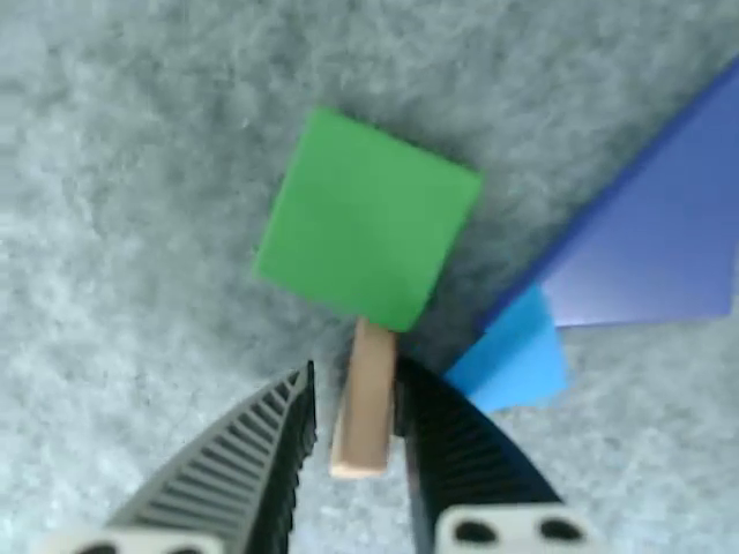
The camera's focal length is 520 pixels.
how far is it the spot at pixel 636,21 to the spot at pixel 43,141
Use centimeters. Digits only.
12
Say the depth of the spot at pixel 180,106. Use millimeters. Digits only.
109
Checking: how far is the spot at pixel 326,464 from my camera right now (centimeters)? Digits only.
14
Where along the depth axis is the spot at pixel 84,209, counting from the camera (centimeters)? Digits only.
12
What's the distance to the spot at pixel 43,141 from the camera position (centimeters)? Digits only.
11
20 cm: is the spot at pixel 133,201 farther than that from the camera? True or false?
false
